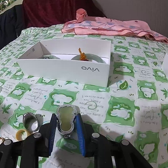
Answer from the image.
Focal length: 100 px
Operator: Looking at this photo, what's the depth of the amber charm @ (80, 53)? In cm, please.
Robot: approx. 20.3 cm
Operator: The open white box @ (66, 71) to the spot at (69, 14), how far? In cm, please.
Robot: approx. 49.5 cm
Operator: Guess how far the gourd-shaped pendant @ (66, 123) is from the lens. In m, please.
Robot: approx. 0.111 m
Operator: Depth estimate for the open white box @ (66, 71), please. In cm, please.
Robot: approx. 15.9 cm
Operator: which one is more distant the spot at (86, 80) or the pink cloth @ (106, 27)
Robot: the pink cloth @ (106, 27)
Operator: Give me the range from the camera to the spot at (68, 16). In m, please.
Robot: approx. 0.473 m
